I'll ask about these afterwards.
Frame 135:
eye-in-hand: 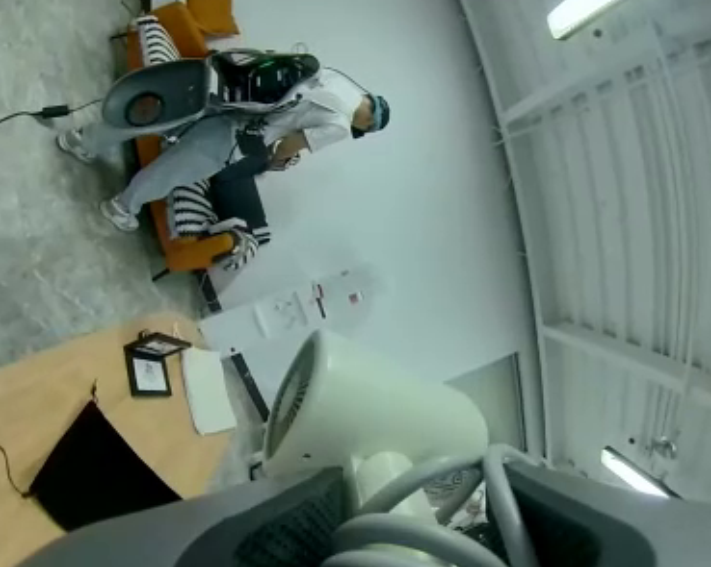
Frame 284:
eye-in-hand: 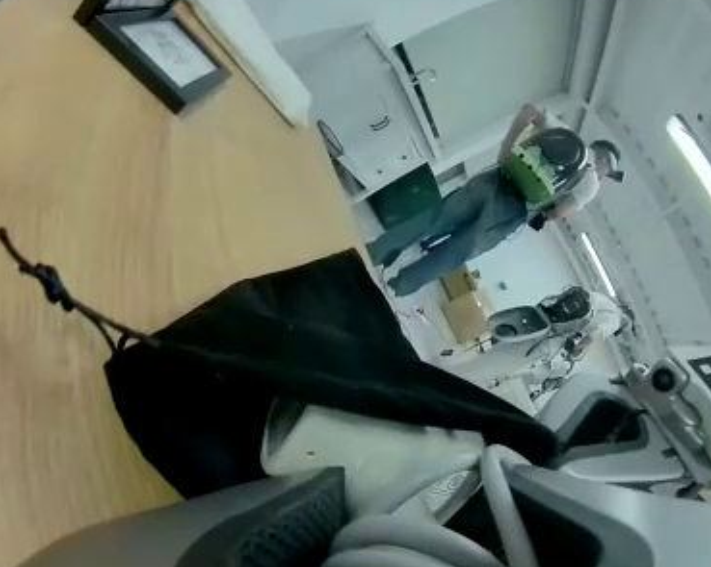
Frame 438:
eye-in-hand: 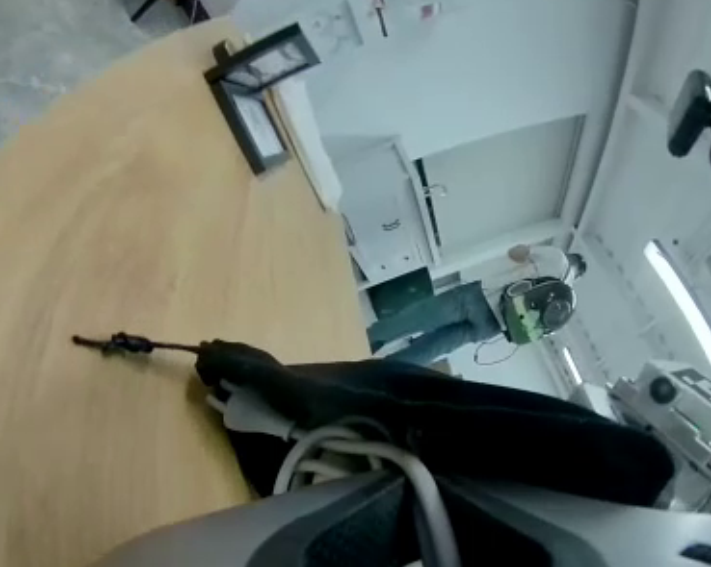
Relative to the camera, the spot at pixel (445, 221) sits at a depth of 2.9 meters.
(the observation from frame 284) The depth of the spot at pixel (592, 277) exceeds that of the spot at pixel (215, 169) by 3.5 meters.
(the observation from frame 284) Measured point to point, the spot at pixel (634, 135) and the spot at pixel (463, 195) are 2.6 meters apart.
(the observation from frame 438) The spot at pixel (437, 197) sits 2.6 meters from the camera.
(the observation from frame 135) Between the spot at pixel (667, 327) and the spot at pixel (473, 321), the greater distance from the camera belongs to the spot at pixel (473, 321).
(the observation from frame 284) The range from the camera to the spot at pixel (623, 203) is 2.7 meters.
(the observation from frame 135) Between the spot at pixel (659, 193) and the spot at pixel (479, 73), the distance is 1.8 meters.
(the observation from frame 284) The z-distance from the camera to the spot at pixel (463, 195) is 1.4 meters.
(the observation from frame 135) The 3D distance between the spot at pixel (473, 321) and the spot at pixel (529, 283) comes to 0.7 meters.
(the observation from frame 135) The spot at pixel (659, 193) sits 1.1 meters from the camera.
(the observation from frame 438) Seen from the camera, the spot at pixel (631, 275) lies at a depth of 2.3 meters.
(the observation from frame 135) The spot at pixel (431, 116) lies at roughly 2.2 meters from the camera.
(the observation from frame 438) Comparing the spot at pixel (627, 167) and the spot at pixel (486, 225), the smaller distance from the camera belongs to the spot at pixel (627, 167).
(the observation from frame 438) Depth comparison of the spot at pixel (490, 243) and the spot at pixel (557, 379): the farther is the spot at pixel (557, 379).
